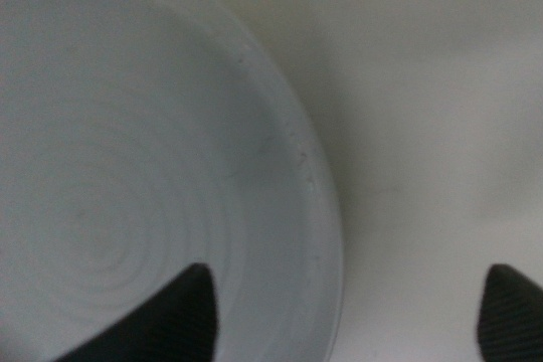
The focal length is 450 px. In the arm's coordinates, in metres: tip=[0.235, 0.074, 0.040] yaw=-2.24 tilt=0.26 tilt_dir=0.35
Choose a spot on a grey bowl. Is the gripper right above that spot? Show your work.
Grey bowl: at (131, 201)
Spot straight below the gripper: (366, 250)
Offset right in the image ≈ -0.082 m
Offset up in the image ≈ 0.015 m
Image right, in the arm's axes = (cos(yaw), sin(yaw)) = (cos(-2.24), sin(-2.24)) = (-0.620, -0.784)
Image up, in the arm's axes = (-sin(yaw), cos(yaw)) = (0.784, -0.620)
Move = offset right × image right + offset up × image up = -0.082 × (-0.620, -0.784) + 0.015 × (0.784, -0.620) = (0.063, 0.055) m
Target = tip + move = (0.235, 0.074) + (0.063, 0.055) = (0.298, 0.129) m
Length of the move = √(0.063² + 0.055²) = 0.084 m
Lined up (within 0.02 m)? 0.084 ≥ 0.02, so no
